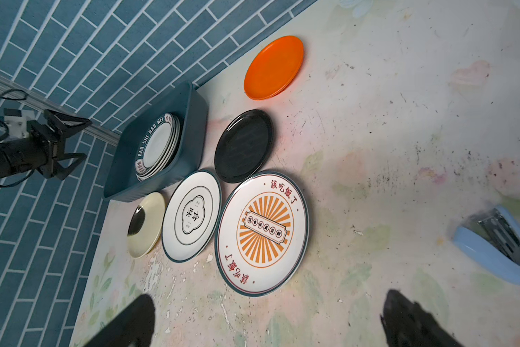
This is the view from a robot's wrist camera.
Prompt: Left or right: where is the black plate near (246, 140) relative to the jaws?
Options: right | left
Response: left

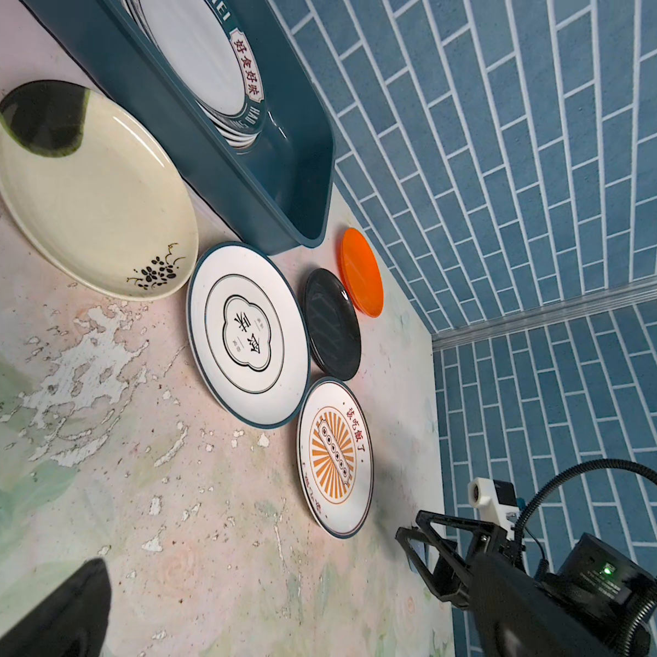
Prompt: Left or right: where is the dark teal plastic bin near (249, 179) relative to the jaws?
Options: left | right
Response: left

